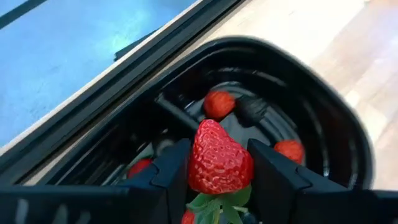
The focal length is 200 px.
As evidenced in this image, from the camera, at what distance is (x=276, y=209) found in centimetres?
7.2

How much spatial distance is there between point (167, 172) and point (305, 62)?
204 mm

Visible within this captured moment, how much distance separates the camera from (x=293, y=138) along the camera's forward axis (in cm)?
16.9

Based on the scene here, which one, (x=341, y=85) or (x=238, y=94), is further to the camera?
(x=341, y=85)

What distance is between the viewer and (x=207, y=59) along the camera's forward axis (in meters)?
0.155

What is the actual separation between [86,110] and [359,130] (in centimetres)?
20.6

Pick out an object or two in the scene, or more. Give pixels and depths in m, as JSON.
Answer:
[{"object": "red strawberry", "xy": [217, 160], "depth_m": 0.088}]

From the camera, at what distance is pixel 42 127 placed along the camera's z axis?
6.15 inches

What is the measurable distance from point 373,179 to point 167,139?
145mm

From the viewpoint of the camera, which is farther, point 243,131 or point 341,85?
point 341,85

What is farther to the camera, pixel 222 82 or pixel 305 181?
pixel 222 82

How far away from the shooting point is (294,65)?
153 millimetres

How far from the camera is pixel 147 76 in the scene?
175 millimetres

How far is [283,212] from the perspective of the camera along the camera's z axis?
0.067 metres

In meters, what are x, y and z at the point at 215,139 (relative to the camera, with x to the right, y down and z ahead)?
(0.007, 0.012, 0.097)

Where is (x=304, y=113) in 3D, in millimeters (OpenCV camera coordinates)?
(84, 0, 163)

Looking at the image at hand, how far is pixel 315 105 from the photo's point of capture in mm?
156

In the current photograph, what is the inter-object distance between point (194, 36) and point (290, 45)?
4.17 inches
